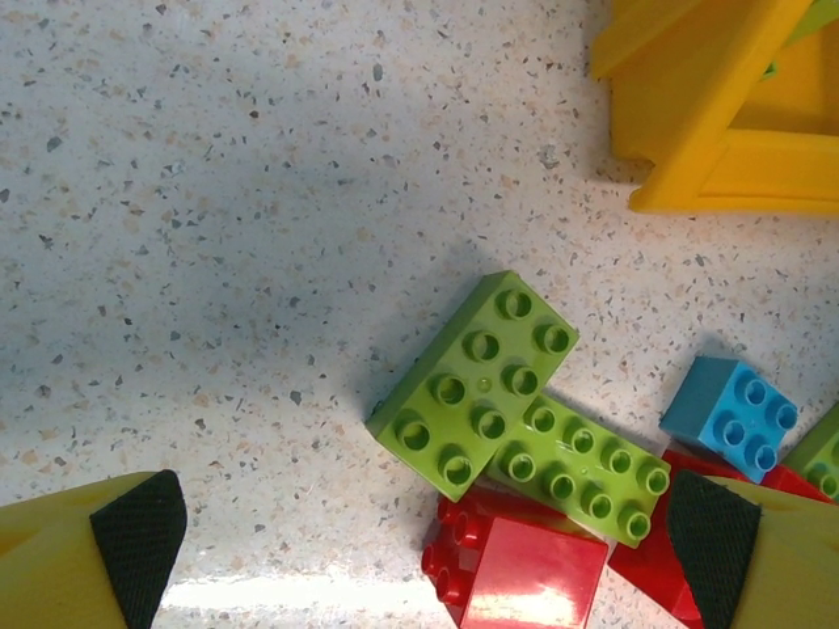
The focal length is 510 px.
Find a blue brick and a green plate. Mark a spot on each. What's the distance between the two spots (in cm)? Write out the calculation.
Blue brick: at (732, 417), depth ≈ 17.1 cm
Green plate: at (584, 465), depth ≈ 16.8 cm
Gap in the image plane ≈ 5.4 cm
Depth gap = 17.1 − 16.8 = 0.3 cm
Distance = √(gap in the image plane² + depth gap²) = √(5.4² + 0.3²) = 5.4 cm
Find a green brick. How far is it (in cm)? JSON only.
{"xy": [479, 380], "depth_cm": 14.9}
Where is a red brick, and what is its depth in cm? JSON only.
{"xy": [531, 570], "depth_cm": 13.8}
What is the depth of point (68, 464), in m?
0.138
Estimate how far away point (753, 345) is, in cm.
19.9
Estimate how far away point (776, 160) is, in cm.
15.0
